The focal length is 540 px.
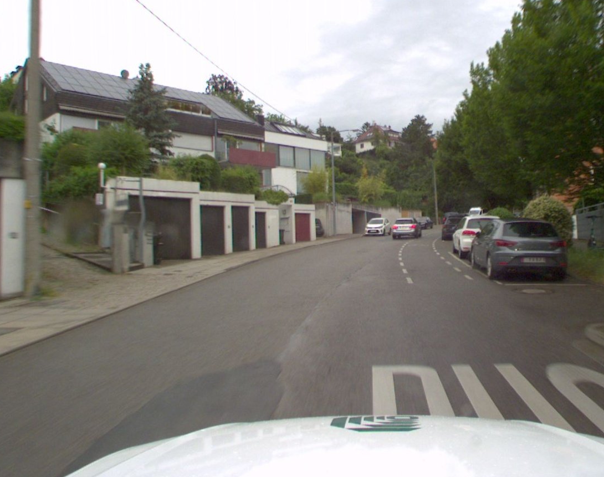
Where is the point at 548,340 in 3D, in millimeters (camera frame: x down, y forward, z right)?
(1209, 6182, 2969)

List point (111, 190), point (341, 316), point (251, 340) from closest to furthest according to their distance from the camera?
point (251, 340)
point (341, 316)
point (111, 190)

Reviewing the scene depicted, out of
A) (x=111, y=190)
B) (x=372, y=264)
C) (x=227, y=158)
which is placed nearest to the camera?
(x=372, y=264)

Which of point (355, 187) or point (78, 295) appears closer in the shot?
point (78, 295)

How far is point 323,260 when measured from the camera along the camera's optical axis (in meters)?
18.8

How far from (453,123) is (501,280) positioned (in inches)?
982

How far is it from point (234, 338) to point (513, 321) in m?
3.88

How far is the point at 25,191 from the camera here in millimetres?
11204

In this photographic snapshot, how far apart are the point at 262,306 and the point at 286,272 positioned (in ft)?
18.1

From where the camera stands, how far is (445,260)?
17440 mm

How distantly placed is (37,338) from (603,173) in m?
12.0

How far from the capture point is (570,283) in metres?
10.9

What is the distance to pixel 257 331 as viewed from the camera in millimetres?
7386

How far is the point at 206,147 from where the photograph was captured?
42.3 metres

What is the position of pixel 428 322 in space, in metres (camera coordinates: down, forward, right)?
(1.18, 7.58, 1.83)

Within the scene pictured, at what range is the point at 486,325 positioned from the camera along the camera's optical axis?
23.4 feet

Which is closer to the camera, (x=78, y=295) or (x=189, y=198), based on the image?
(x=78, y=295)

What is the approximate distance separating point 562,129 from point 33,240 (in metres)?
11.5

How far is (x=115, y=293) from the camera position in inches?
458

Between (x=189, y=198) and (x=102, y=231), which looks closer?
(x=102, y=231)

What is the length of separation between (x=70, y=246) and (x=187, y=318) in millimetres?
12580

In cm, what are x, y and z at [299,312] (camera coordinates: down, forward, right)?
(115, 871, 1)

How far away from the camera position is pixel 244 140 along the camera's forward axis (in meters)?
44.4
